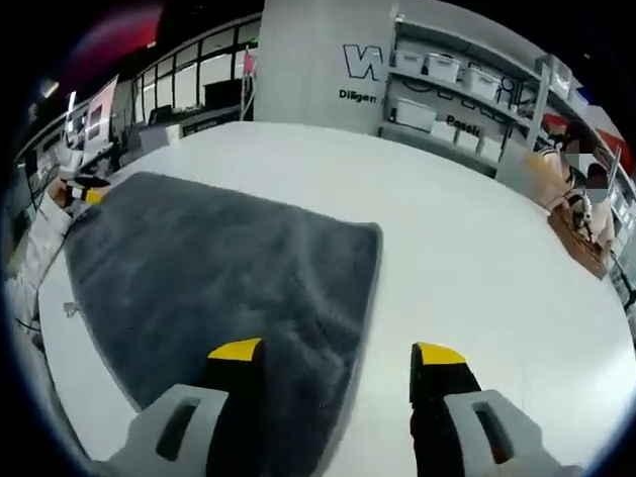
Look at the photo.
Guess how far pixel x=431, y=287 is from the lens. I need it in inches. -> Around 8.8 inches
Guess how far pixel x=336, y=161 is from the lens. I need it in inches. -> Around 20.6 inches
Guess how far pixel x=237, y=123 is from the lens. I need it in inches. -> Around 38.5 inches
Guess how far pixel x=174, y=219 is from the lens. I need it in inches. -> Around 11.3 inches
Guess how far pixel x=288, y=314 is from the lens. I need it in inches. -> Around 7.3 inches
